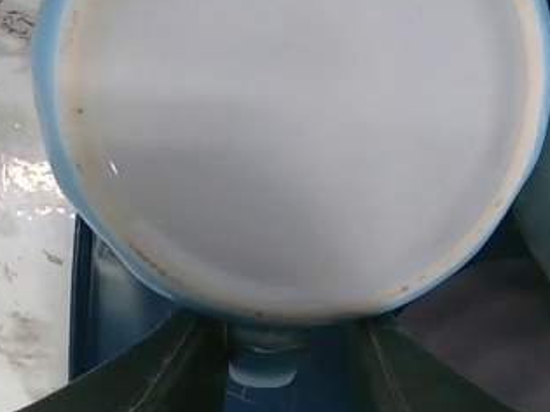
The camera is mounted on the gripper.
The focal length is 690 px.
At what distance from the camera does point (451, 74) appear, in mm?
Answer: ~98 millimeters
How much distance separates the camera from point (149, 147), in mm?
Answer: ~100 millimeters
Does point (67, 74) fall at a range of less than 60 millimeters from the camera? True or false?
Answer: false
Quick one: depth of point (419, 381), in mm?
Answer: ~89 millimeters
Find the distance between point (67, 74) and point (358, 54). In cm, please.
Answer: ~4.1 centimeters
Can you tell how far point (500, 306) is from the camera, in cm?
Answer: ~18.6 centimeters
